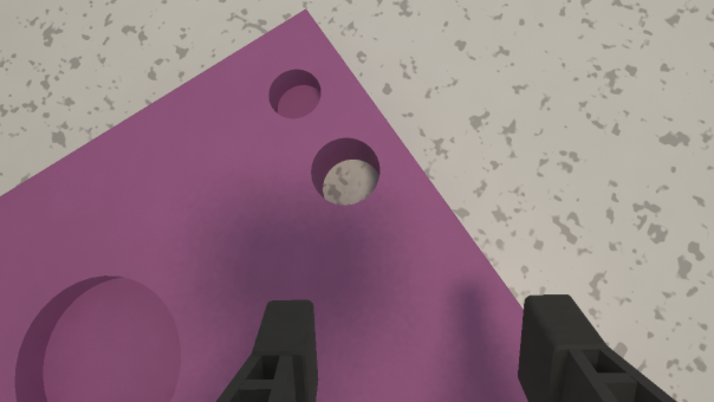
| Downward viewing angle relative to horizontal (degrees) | 78 |
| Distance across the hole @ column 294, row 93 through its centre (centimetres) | 2 |
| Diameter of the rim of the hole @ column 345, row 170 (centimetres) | 2 |
